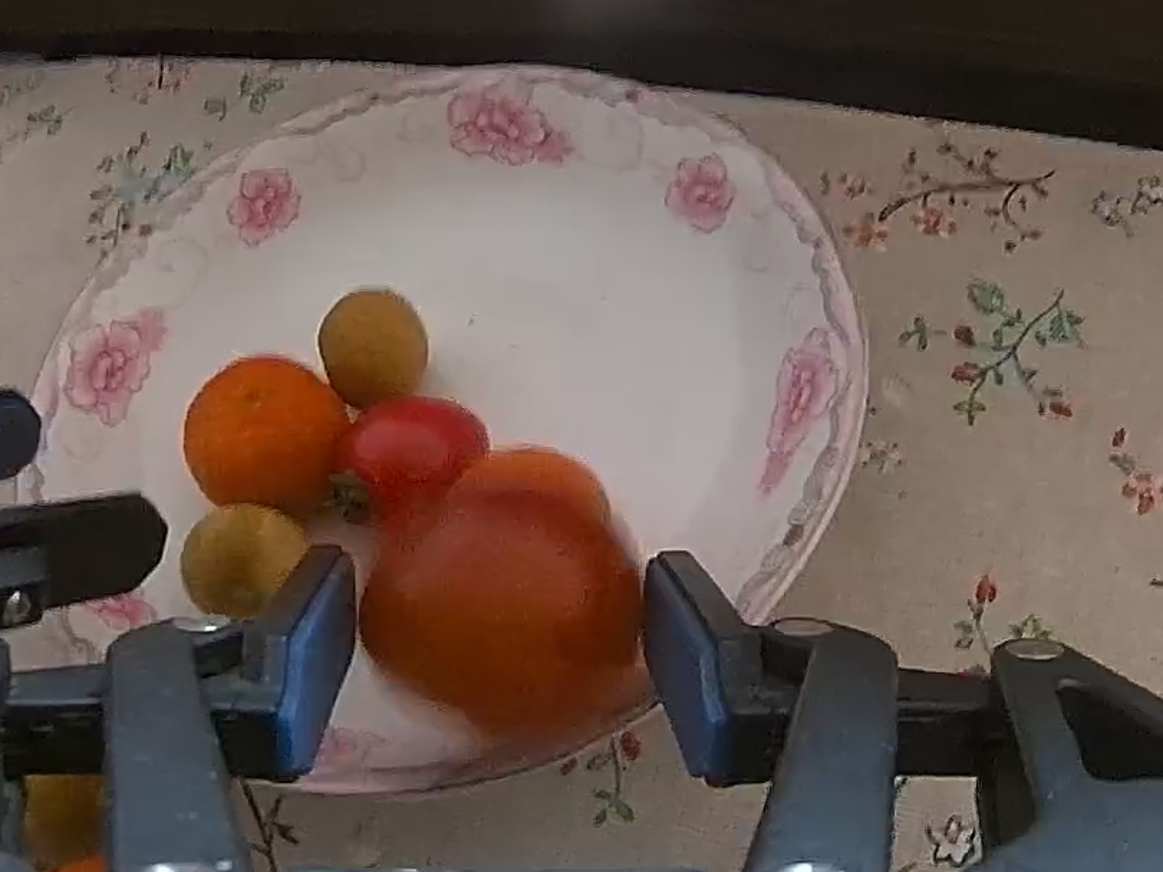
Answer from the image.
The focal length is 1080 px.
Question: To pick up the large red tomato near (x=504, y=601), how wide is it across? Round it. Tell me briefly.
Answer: About 4 centimetres.

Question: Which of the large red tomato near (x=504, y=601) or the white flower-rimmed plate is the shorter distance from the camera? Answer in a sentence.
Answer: The large red tomato is in front.

